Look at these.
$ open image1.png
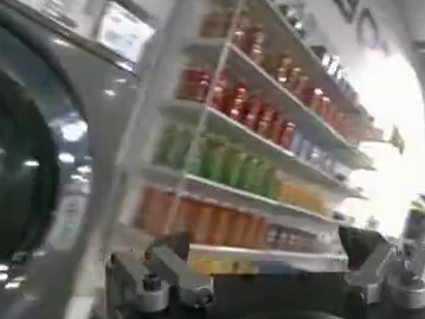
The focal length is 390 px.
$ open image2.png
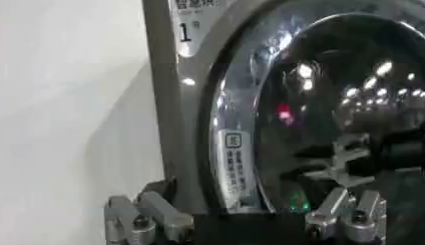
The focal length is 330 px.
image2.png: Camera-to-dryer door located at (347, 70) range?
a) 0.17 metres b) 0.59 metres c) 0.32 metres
b
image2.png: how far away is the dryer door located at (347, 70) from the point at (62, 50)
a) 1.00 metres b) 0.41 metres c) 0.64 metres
a
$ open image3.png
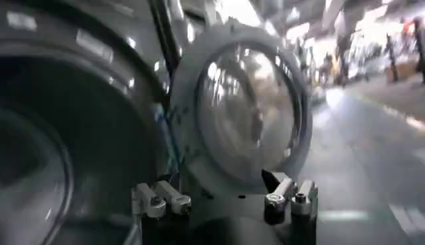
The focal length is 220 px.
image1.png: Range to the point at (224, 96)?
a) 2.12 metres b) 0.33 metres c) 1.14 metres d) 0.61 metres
a
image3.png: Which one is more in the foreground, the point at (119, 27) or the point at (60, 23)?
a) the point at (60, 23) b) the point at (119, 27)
a
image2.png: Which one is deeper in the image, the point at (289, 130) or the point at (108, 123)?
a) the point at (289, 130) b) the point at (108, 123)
b
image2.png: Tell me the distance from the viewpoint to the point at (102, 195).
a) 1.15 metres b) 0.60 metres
a
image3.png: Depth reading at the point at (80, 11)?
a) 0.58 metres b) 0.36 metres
b
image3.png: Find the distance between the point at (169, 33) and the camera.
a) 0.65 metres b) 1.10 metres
a
